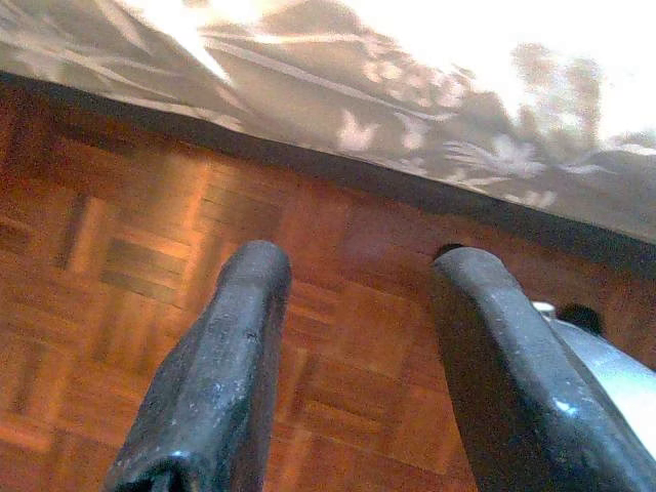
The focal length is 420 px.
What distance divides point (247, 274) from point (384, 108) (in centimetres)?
22.5

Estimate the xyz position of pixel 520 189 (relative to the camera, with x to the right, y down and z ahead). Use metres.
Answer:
(0.154, -0.046, 0.338)

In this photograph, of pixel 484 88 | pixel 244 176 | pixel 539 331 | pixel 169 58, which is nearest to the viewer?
pixel 539 331

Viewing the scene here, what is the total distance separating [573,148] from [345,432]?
0.575 m

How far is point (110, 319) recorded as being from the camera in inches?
26.70

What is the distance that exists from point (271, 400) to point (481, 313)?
1.58 inches

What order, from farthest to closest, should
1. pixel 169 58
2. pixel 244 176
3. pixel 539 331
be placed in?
pixel 244 176
pixel 169 58
pixel 539 331

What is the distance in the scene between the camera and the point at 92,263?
68.2cm

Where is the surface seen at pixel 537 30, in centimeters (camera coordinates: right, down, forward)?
(10.9, -11.4, 21.8)

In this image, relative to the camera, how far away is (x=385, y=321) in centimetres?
67.0

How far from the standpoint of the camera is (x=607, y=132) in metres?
0.248

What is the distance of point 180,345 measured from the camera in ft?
0.215

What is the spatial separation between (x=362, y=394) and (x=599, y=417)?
663mm

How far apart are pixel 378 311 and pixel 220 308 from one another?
0.615 m

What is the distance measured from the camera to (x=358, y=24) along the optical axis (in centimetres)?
23.0

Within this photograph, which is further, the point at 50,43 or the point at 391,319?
the point at 391,319

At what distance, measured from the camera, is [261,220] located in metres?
0.666

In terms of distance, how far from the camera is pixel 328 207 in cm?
65.6

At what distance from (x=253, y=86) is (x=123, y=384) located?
0.600m

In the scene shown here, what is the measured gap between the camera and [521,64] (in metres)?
0.227

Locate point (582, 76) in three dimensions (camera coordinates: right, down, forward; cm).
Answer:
(13.8, -9.3, 22.6)

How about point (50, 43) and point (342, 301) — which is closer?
point (50, 43)

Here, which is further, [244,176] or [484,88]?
[244,176]
